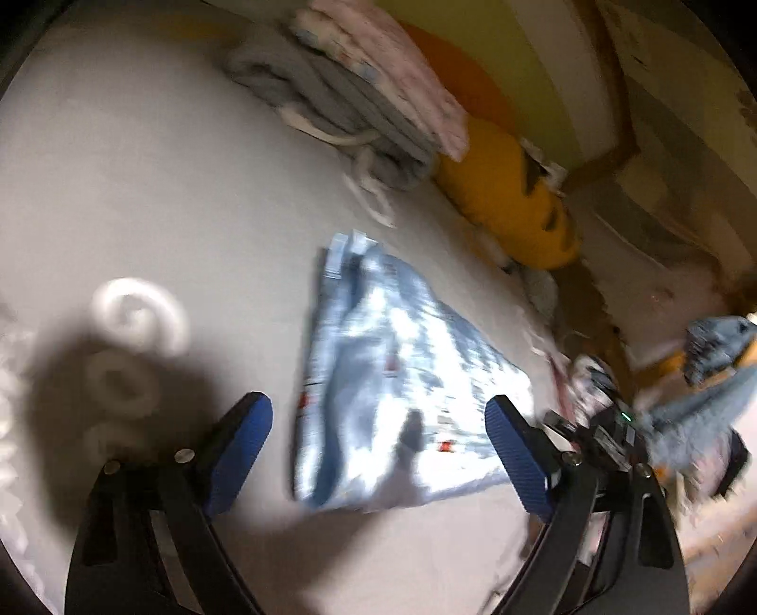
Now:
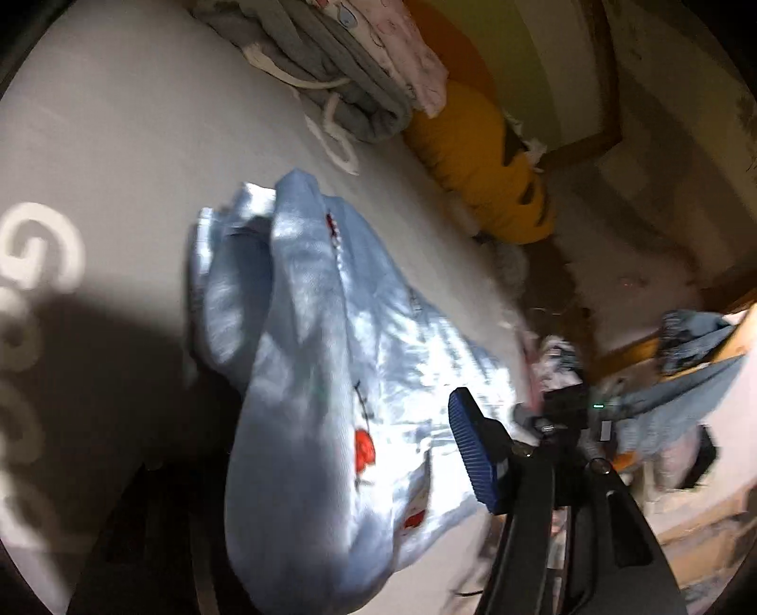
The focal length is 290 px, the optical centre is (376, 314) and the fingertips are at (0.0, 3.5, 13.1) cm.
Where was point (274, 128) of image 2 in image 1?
[317, 189]
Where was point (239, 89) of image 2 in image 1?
[282, 154]
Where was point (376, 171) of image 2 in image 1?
[408, 217]
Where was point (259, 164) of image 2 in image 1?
[310, 229]
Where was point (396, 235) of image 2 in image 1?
[431, 278]
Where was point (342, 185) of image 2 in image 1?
[382, 239]
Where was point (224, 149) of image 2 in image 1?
[279, 218]
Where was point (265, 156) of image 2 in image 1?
[313, 220]
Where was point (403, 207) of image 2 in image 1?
[434, 250]
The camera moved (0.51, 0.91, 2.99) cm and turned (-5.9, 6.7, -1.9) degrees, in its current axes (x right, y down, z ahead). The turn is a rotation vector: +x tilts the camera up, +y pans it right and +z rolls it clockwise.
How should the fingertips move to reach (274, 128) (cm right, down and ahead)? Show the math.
Match in image 1: (317, 189)
Lens distortion: too large to triangulate
Estimated depth ≈ 15.7 cm
Right of the camera ≈ -6.9 cm
Down from the camera ≈ -12.5 cm
Offset = (right, down, depth) − fingertips = (-6.9, -12.5, 15.7) − (0.0, 3.5, 13.1) = (-6.9, -16.0, 2.6) cm
If I closed now, would that point be between the fingertips? no
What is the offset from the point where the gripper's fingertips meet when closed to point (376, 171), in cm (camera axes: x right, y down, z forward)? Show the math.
Match in image 1: (408, 217)
Lens distortion: too large to triangulate
Estimated depth ≈ 29.1 cm
Right of the camera ≈ -0.1 cm
Down from the camera ≈ -15.8 cm
Offset = (right, down, depth) − fingertips = (-0.1, -15.8, 29.1) − (0.0, 3.5, 13.1) = (-0.1, -19.3, 16.0) cm
If I closed now, would that point be between the fingertips? no
